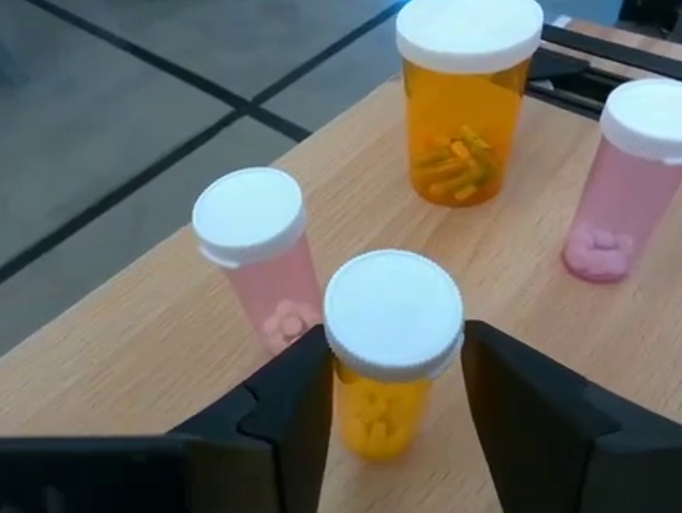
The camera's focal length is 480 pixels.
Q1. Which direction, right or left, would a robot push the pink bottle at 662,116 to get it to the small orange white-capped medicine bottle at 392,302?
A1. left

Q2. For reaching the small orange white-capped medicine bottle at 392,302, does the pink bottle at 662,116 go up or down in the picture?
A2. down

